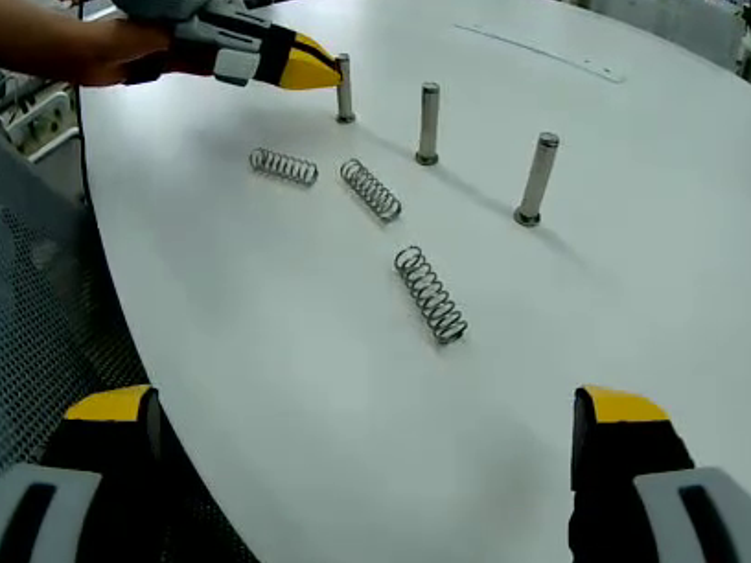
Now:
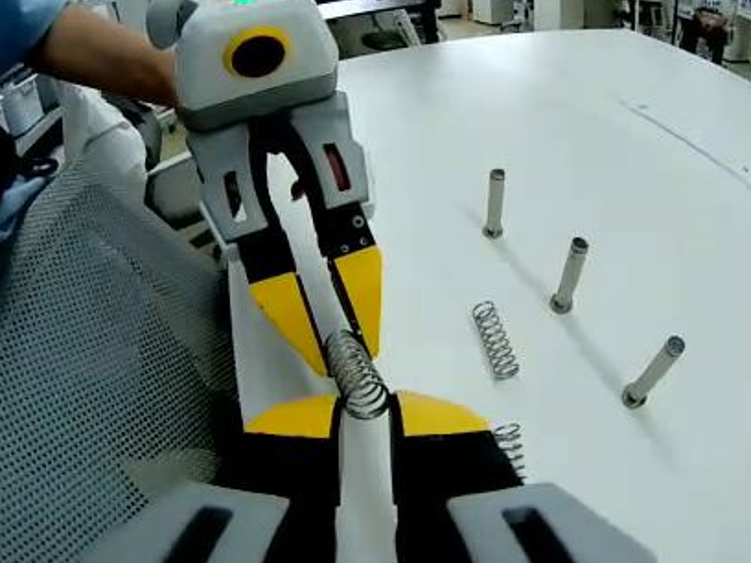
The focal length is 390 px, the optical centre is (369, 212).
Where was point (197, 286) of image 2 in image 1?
[64, 222]
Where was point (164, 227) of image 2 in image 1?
[26, 162]
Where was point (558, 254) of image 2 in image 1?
[413, 127]
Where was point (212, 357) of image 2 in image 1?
[88, 291]
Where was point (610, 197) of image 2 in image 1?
[454, 85]
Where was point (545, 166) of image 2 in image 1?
[388, 71]
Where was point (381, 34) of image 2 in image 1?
hidden
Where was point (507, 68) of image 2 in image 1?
[342, 14]
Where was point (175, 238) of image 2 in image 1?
[38, 174]
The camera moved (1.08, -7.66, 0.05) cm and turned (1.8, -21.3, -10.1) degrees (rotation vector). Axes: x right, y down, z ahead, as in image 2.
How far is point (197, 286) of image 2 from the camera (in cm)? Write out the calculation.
Match in image 1: (64, 222)
Lens distortion: too large to triangulate
Depth by eye ≈ 29.4 cm
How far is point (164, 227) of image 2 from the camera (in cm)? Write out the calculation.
Match in image 1: (26, 162)
Lens distortion: too large to triangulate
Depth by eye ≈ 27.9 cm
